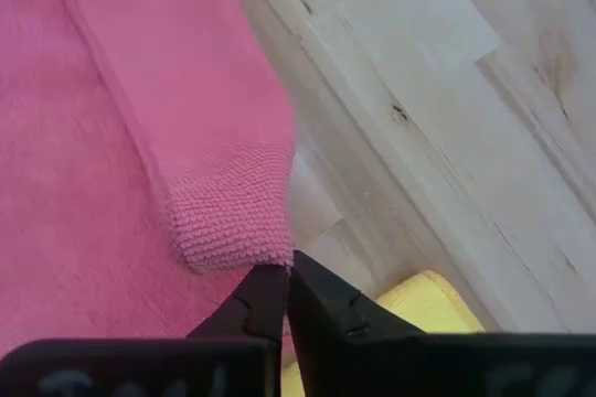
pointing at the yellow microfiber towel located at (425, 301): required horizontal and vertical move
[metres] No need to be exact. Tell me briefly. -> Move the gripper 0.07 metres right and 0.05 metres down.
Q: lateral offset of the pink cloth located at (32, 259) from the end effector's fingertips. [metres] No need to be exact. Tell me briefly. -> Around 0.11 metres left.
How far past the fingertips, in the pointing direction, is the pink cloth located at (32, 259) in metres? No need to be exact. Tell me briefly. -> About 0.04 metres, forward only.
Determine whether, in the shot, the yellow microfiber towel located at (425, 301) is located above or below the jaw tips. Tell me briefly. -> In the shot, the yellow microfiber towel located at (425, 301) is below the jaw tips.
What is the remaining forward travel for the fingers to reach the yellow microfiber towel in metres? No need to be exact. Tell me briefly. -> Approx. 0.04 metres.
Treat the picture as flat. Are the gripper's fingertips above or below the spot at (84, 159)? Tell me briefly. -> In the picture, the gripper's fingertips are below the spot at (84, 159).
